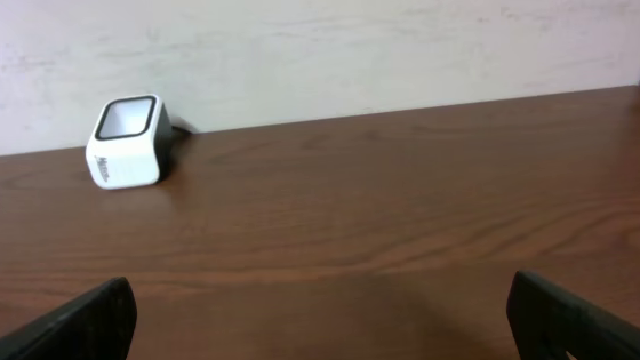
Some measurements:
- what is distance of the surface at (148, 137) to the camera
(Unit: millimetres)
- 459 millimetres
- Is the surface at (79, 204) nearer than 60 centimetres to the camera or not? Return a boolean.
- true
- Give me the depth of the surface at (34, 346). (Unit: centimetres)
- 6.1 centimetres
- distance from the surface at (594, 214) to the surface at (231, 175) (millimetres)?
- 404 millimetres
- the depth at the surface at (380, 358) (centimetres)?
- 25.5 centimetres
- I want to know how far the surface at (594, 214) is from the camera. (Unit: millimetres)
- 358 millimetres
